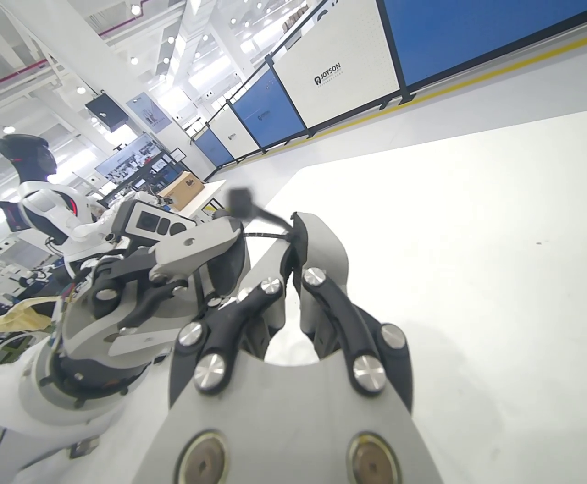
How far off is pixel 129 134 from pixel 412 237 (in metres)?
5.30

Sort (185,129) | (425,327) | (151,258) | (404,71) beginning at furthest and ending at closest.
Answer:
(185,129) → (404,71) → (425,327) → (151,258)

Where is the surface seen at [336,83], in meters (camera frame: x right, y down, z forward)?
(0.427, -1.626, 2.276)

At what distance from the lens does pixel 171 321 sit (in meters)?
0.14

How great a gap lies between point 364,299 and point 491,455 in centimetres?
14.5

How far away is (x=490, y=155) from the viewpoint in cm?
29.9

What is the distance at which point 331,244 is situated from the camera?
4.20 inches

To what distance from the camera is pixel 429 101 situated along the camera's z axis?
181.6 cm

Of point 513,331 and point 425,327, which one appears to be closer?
point 513,331

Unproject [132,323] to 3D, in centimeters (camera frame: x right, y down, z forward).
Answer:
(-9.0, 5.0, 11.0)

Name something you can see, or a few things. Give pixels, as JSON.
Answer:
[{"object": "black zip tie", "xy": [241, 202]}]

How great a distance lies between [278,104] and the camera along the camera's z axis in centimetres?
285.4

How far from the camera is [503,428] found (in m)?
0.14

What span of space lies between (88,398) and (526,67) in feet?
8.04

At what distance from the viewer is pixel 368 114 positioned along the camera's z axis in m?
2.32

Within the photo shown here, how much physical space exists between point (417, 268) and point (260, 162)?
350.7cm

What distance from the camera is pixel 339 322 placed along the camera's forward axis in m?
0.07

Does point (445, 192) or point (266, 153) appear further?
point (266, 153)
